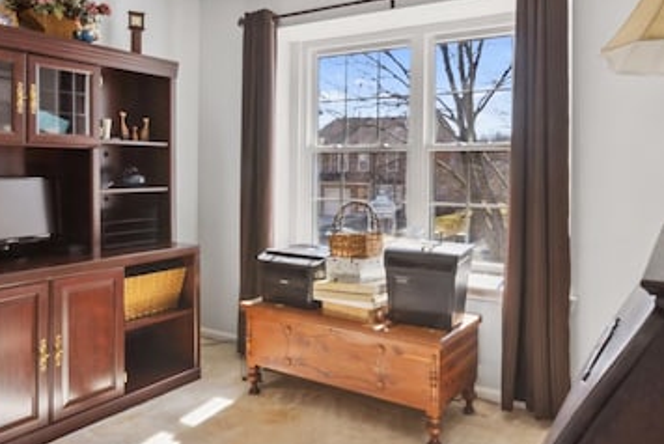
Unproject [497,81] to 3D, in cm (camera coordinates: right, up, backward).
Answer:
(96, 82, -305)

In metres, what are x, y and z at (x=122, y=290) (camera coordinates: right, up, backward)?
(-1.08, -0.34, -2.94)

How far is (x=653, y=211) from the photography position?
247 cm

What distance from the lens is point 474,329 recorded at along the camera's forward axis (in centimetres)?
284

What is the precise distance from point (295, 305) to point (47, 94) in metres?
1.67

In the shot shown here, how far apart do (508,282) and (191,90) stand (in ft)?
8.53

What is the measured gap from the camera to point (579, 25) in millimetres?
2559

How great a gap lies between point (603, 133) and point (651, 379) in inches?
85.7

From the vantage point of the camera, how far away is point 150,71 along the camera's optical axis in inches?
126

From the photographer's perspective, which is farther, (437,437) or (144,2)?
(144,2)

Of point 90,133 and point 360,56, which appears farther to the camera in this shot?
point 360,56

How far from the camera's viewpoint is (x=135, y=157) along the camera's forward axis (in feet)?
11.5

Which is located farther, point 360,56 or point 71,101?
point 360,56

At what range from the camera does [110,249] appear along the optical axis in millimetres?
3126

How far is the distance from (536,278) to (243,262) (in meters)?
1.91

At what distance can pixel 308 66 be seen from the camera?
377cm

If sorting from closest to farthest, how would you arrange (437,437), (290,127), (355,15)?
(437,437) → (355,15) → (290,127)

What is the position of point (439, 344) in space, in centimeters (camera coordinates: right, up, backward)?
(49, -55, -253)

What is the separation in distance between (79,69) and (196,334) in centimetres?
162

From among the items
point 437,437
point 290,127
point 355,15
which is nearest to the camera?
point 437,437

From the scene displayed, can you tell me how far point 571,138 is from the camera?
2.63 metres

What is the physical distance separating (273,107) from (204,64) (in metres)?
0.82

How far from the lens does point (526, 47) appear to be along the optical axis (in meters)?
2.58
